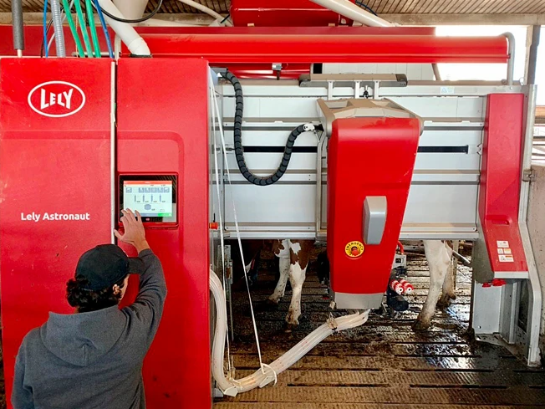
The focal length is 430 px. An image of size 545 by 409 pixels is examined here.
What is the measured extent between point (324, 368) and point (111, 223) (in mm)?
1609

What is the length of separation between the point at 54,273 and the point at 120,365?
25.9 inches

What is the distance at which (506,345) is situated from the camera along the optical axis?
2.82 meters

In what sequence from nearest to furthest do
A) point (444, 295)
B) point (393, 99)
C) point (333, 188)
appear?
1. point (333, 188)
2. point (393, 99)
3. point (444, 295)

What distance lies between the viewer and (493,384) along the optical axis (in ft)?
8.04

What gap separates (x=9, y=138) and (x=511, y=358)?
9.87 ft

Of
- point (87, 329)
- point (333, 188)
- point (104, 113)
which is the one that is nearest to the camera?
point (87, 329)

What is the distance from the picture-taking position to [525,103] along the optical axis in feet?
8.08

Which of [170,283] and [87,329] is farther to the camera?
[170,283]

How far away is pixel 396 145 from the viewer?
6.29 ft

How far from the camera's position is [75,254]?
170 cm

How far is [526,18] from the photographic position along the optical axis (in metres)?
7.43

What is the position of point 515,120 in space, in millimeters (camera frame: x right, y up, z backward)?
(1415, 492, -2504)

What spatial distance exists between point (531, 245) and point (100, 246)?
2.51 metres

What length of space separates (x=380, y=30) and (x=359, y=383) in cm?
225

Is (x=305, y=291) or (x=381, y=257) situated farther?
(x=305, y=291)

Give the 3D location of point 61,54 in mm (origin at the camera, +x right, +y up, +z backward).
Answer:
(-887, 629, -1808)

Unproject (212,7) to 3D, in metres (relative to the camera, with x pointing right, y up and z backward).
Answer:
(-0.99, 3.27, -7.14)

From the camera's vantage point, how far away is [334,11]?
287 centimetres

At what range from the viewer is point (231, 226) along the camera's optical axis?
2.64 m

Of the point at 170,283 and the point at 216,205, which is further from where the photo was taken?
the point at 216,205

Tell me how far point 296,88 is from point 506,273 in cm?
162

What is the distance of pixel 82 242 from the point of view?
1704 mm
